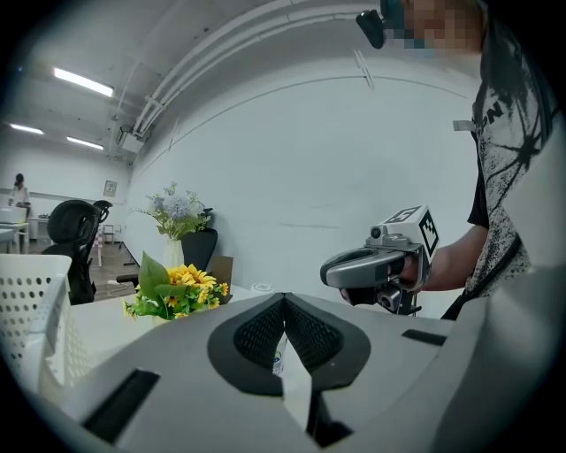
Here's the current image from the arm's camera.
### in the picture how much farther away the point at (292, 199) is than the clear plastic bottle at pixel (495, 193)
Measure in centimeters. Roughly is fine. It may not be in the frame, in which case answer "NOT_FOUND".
NOT_FOUND

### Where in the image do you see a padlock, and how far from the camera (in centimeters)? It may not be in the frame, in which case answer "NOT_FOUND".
NOT_FOUND

### From where this photo was taken, how far away is the point at (263, 255)? Measure in centimeters. Roughly is fine.
Roughly 76 centimetres

### Give the pixel coordinates of any sunflowers. It may not be in the frame, in which case answer "NOT_FOUND".
(182, 284)

### What's the straight distance from the point at (363, 217) over to the point at (282, 249)? Measure in centimeters. Roughly is fine.
Roughly 44 centimetres

